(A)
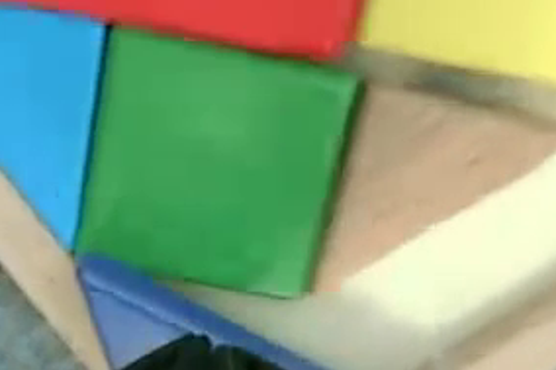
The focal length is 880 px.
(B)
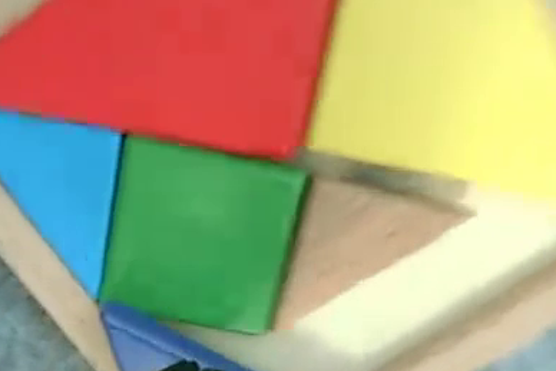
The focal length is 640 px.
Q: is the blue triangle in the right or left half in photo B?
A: left
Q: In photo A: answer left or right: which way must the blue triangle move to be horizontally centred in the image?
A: right
